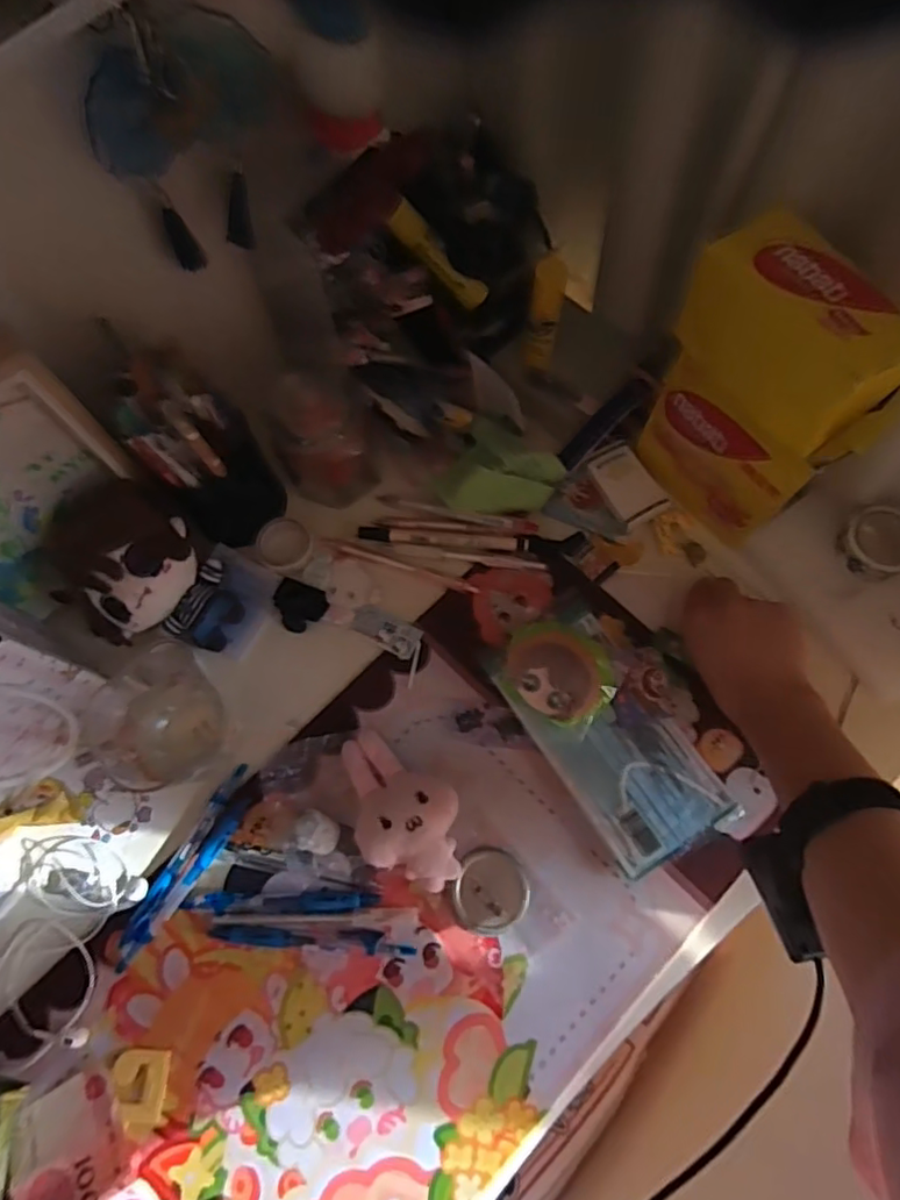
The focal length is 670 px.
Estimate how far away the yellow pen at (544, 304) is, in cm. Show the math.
Edge pixels: (554, 251), (536, 372)
True span across the line of sight: about 9.7 cm
Apparent span = sqrt((554 - 536)^2 + (372 - 251)^2) = 122 px
Distance from the camera = focal length * true span / apparent span = 670 * 9.7 / 122 = 53.3 cm
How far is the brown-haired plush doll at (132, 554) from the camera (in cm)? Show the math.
Edge pixels: (59, 503), (223, 651)
True span across the line of sight: about 16.8 cm
Apparent span = sqrt((223 - 59)^2 + (651 - 503)^2) = 221 px
Distance from the camera = focal length * true span / apparent span = 670 * 16.8 / 221 = 50.9 cm
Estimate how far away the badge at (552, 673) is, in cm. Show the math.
Edge pixels: (502, 673), (614, 673)
True span across the line of sight: about 8.5 cm
Apparent span = 614 - 502 = 112 px
Distance from the camera = focal length * true span / apparent span = 670 * 8.5 / 112 = 50.8 cm
